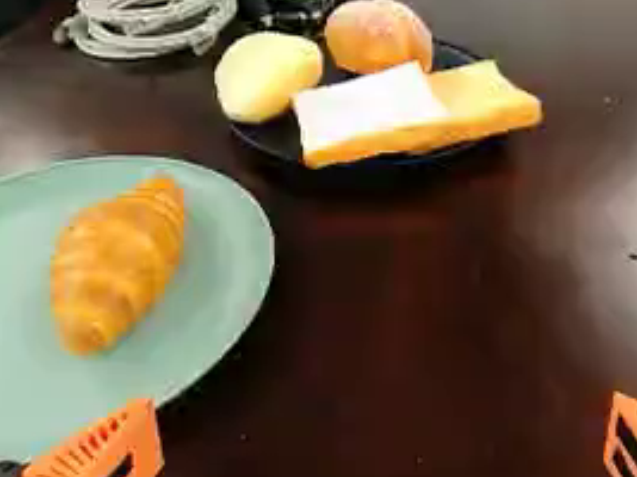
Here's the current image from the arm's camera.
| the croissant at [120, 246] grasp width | 7cm |
